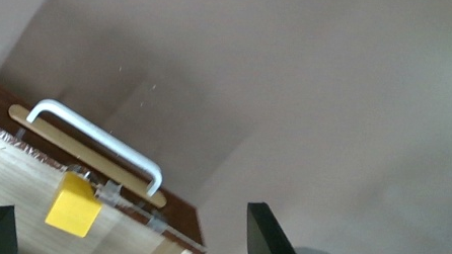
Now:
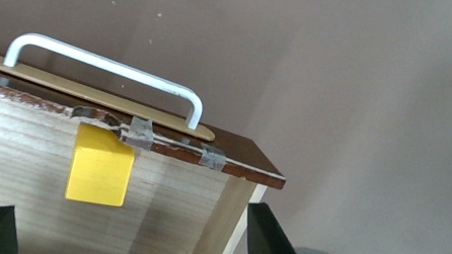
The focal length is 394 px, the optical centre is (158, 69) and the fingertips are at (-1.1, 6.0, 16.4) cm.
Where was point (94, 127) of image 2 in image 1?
[79, 177]
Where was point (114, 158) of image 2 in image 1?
[87, 204]
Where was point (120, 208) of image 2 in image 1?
[82, 237]
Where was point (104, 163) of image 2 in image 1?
[79, 205]
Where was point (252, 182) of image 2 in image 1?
[182, 247]
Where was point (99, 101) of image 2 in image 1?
[87, 161]
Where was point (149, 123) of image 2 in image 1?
[118, 188]
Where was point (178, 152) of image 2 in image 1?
[134, 214]
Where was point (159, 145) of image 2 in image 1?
[121, 206]
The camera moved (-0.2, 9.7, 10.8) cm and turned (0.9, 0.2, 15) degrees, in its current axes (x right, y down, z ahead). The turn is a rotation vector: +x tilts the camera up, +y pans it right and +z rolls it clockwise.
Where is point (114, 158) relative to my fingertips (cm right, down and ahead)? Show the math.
Match in image 1: (87, 204)
Lens distortion: small
Without the rotation = (87, 204) rotated by (-0.9, -0.2, -15) degrees = (124, 225)
Shift in y = 225 − 158 = 67 px
Pixels from centre = 225 − 69 = 156 px
Depth = (focal length × move down − pixels from centre × move ahead) / shift = (394 × 9.7 − 156 × 10.8) / 67 = (3821.8 − 1684.8) / 67 = 2137 / 67 = 31.9 cm
Right of the camera = (x − centre x) × depth / focal length = (114 − 158) × 31.9 / 394 = -3.6 cm
Down from the camera = (y − centre y) × depth / focal length = (158 − 69) × 31.9 / 394 = 7.2 cm
Offset = (right, down, depth) − fingertips = (-3.6, 7.2, 31.9) − (-1.1, 6.0, 16.4) = (-2.5, 1.2, 15.5) cm
Would closing now pinch that exact spot? no
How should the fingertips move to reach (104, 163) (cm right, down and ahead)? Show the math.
Match in image 1: (79, 205)
Lens distortion: small
Without the rotation = (79, 205) rotated by (-0.9, -0.2, -15) degrees = (116, 228)
Shift in y = 228 − 163 = 65 px
Pixels from centre = 228 − 69 = 159 px
Depth = (focal length × move down − pixels from centre × move ahead) / shift = (394 × 9.7 − 159 × 10.8) / 65 = (3821.8 − 1717.2) / 65 = 2104.6 / 65 = 32.4 cm
Right of the camera = (x − centre x) × depth / focal length = (104 − 158) × 32.4 / 394 = -4.4 cm
Down from the camera = (y − centre y) × depth / focal length = (163 − 69) × 32.4 / 394 = 7.7 cm
Offset = (right, down, depth) − fingertips = (-4.4, 7.7, 32.4) − (-1.1, 6.0, 16.4) = (-3.3, 1.7, 16.0) cm
Would closing now pinch that exact spot? no
